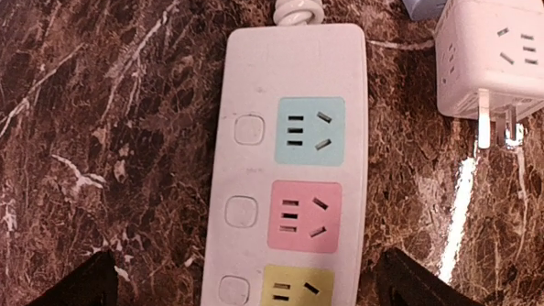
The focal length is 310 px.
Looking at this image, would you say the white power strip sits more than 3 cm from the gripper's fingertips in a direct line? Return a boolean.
true
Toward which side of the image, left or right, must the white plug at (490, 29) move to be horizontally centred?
left
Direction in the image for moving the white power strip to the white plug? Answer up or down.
up
